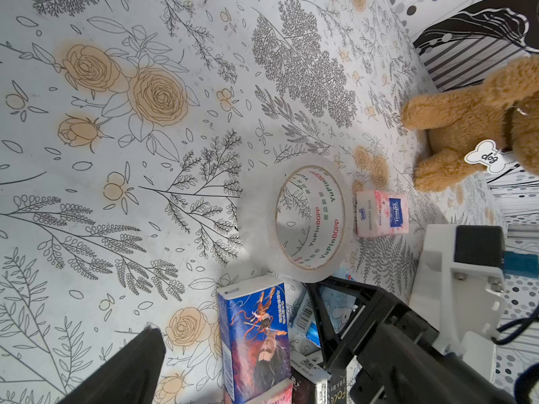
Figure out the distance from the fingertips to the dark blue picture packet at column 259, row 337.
About 88 millimeters.
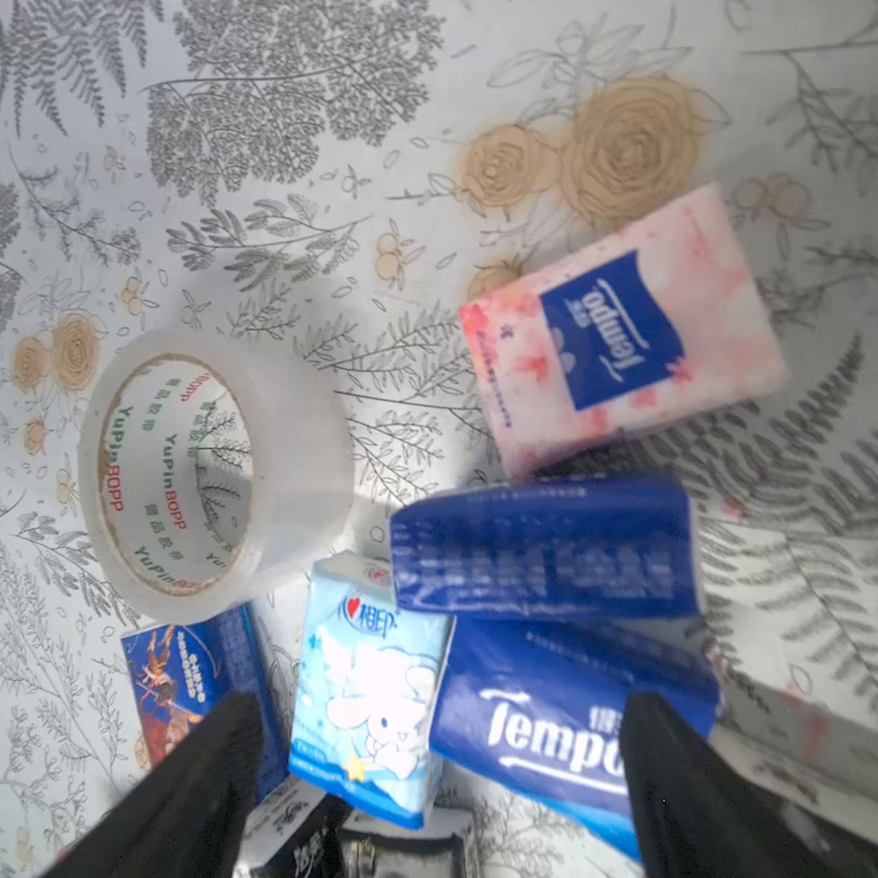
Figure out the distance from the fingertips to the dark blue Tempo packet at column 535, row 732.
About 58 millimeters.
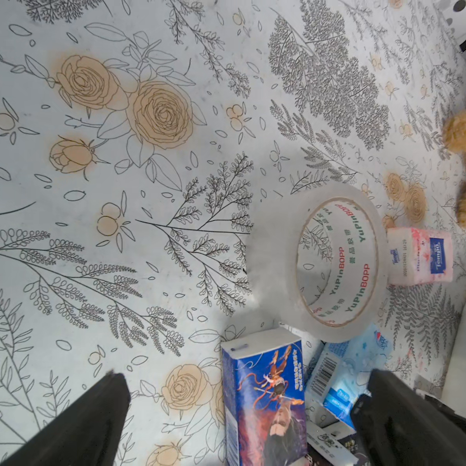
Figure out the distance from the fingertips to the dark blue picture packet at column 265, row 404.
About 80 millimeters.
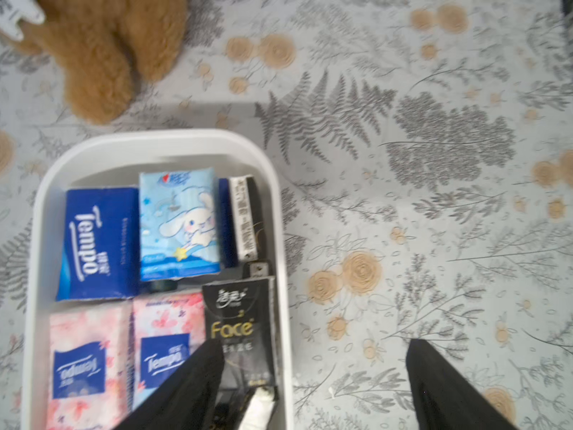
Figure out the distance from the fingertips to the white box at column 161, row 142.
About 171 millimeters.
